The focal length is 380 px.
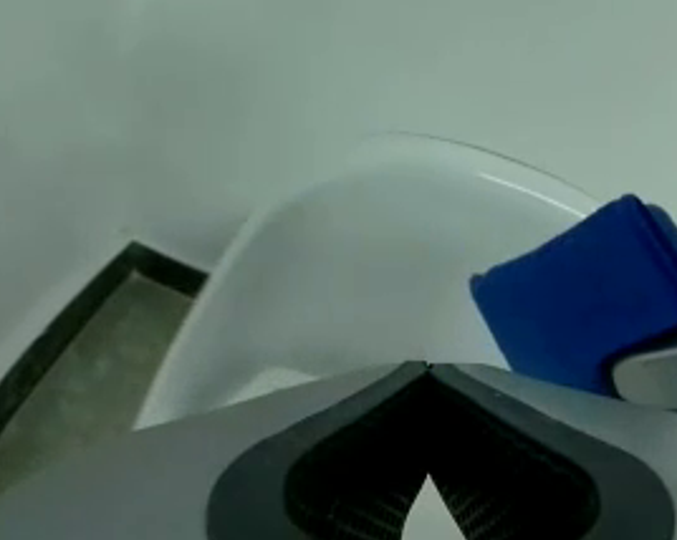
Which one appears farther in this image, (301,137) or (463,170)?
(301,137)

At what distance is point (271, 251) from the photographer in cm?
28.6

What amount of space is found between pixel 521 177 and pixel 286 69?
0.428 m

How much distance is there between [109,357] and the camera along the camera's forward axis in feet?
2.413

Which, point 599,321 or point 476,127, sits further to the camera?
point 476,127

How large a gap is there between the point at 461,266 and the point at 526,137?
361 mm

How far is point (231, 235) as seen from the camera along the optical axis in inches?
30.17

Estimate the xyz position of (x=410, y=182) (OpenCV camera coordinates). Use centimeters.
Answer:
(5.2, -6.3, 26.9)

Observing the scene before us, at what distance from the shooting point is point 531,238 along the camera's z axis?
276mm

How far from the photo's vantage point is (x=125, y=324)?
0.796 m

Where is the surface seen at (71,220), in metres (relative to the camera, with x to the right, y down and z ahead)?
(-0.469, -0.065, 0.627)

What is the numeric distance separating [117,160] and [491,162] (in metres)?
0.696

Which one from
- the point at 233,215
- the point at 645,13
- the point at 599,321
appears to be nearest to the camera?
the point at 599,321

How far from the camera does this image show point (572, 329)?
0.145m

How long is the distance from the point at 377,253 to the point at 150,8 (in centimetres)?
57.0

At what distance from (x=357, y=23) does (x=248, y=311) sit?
429 millimetres

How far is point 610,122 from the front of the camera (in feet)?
1.542

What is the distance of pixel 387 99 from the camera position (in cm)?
53.4

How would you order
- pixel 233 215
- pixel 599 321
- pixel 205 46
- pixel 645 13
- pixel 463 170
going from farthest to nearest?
pixel 233 215, pixel 205 46, pixel 645 13, pixel 463 170, pixel 599 321

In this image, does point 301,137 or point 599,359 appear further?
point 301,137

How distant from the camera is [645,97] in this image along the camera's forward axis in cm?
42.9

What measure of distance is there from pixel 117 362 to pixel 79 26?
0.589 meters

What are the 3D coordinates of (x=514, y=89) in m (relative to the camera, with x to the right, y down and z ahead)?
(0.256, -0.263, 0.478)
